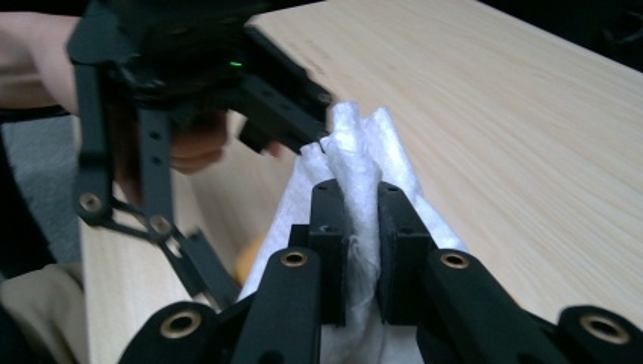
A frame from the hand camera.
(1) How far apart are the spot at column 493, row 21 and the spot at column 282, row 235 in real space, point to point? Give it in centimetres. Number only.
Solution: 53.8
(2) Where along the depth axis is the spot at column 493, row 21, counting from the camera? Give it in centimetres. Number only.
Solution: 48.9
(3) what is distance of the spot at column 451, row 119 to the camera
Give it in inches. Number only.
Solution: 13.0
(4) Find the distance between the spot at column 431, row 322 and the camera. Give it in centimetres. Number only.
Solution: 6.6
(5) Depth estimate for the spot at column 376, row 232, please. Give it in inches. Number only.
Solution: 3.4
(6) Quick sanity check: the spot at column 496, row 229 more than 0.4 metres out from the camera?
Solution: No
